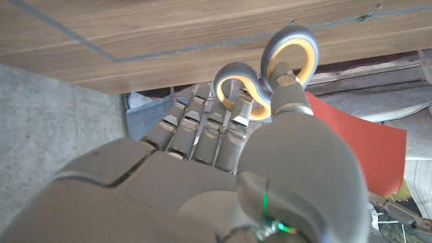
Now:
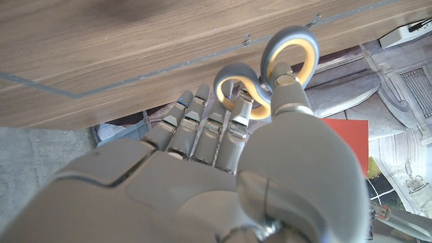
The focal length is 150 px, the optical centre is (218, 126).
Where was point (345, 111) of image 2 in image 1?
[382, 123]
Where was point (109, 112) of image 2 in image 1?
[141, 82]
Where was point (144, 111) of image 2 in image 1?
[172, 87]
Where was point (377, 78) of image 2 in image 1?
[431, 92]
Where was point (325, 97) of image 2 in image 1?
[361, 103]
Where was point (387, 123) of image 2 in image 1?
[430, 144]
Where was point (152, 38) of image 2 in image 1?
[196, 11]
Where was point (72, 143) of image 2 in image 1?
[106, 105]
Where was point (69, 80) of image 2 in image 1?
[114, 43]
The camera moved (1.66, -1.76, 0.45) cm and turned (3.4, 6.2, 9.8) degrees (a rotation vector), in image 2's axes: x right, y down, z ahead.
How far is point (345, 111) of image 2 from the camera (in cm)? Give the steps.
In image 1: (382, 123)
Lens distortion: small
Corrected for the turn = (382, 123) rotated by (-3.4, -6.2, -9.8) degrees = (348, 108)
Shift in x = 348 - 345 = 3 px, too small to triangulate
Estimated depth ≈ 58.6 cm
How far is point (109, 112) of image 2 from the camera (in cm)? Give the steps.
In image 1: (141, 82)
Lens distortion: small
Corrected for the turn = (141, 82) rotated by (-3.4, -6.2, -9.8) degrees = (114, 105)
Shift in y = 105 - 112 = -7 px, too small to triangulate
Estimated depth ≈ 51.1 cm
